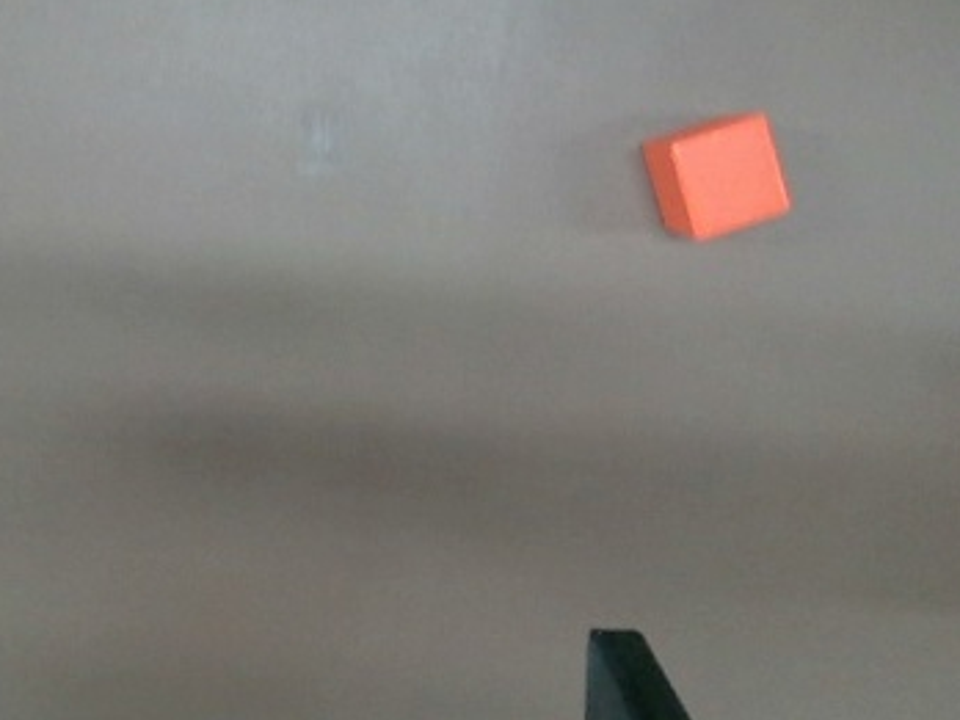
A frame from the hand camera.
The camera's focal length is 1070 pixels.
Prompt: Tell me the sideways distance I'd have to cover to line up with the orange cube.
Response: Roughly 19.0 centimetres right for the orange cube.

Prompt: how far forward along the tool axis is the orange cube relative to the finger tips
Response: Roughly 35.9 centimetres.

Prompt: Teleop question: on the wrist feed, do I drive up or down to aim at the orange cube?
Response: I'd say up.

